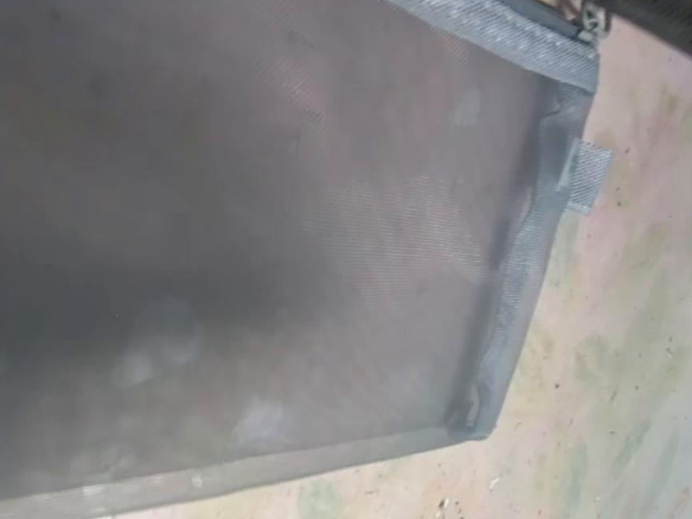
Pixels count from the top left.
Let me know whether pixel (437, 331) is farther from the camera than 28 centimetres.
no
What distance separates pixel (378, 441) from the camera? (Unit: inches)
6 inches
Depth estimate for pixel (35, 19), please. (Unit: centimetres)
7 centimetres
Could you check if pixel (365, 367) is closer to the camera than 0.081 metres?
no
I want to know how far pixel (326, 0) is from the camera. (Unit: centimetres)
10 centimetres
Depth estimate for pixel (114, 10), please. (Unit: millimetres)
77 millimetres
